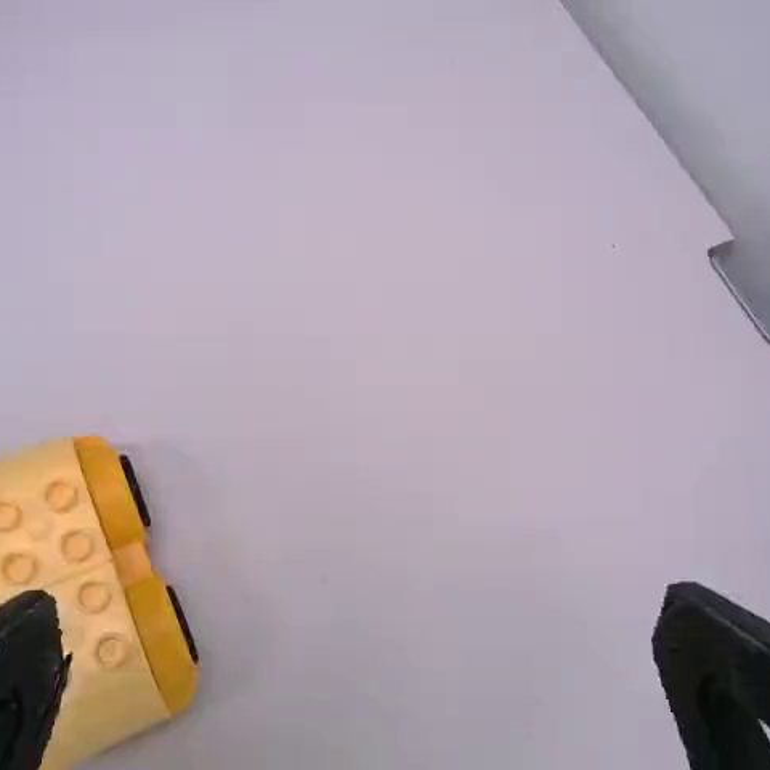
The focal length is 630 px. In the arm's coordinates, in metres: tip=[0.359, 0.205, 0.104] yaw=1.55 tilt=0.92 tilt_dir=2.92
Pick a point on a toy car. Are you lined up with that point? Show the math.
Toy car: at (52, 520)
Spot straight below the gripper: (264, 659)
Error right in the image ≈ -0.068 m
Error up in the image ≈ 0.036 m
Image right, in the arm's axes = (cos(yaw), sin(yaw)) = (cos(1.55), sin(1.55)) = (0.021, 1.000)
Image up, in the arm's axes = (-sin(yaw), cos(yaw)) = (-1.000, 0.021)
Move = error right · image right + error up · image up = -0.068 · (0.021, 1.000) + 0.036 · (-1.000, 0.021) = (-0.037, -0.067) m
Goal = tip + move = (0.359, 0.205) + (-0.037, -0.067) = (0.322, 0.138) m
Length of the move = √((-0.037)² + (-0.067)²) = 0.077 m
Lined up (within 0.02 m)? 0.077 ≥ 0.02, so no
